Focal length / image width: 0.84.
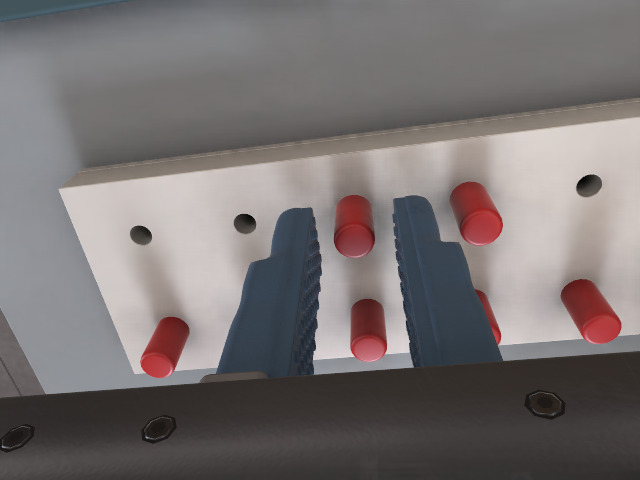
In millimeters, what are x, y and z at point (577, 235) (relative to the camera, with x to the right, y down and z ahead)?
(82, -1, 172)

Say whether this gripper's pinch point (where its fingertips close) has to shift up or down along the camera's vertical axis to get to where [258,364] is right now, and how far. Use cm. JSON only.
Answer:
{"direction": "down", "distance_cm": 2.6}

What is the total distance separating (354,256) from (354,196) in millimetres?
22

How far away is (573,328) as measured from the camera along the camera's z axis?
7.47 inches

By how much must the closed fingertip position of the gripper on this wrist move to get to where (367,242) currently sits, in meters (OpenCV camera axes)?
(0.003, 0.003, -0.009)

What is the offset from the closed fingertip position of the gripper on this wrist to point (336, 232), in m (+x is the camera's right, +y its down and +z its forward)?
(-0.006, 0.001, -0.009)

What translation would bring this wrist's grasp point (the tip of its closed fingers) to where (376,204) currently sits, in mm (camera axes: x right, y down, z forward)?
(7, -9, 7)

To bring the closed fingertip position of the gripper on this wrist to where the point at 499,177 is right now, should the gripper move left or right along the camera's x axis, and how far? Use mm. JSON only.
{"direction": "right", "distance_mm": 44}

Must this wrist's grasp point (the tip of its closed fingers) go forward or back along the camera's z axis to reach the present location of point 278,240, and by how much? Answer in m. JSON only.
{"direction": "back", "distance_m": 0.020}

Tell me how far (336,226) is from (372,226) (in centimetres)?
1.1

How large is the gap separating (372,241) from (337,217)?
0.014 metres

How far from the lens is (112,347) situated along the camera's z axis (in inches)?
9.03

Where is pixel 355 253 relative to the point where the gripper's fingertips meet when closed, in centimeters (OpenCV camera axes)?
(-0.1, 0.7, -0.7)

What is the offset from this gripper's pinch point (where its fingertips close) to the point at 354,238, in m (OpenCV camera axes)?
(-0.001, 0.002, -0.009)

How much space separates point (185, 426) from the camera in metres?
0.072

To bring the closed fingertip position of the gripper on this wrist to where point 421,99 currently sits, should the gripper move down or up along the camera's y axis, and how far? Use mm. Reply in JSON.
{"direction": "up", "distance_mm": 42}

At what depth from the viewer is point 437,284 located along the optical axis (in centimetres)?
11.5

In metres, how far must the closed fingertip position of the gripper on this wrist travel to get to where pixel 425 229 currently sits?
0.031

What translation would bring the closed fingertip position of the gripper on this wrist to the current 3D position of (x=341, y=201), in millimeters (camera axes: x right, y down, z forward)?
(-4, -9, 5)

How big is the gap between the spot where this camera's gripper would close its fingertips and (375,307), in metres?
0.034
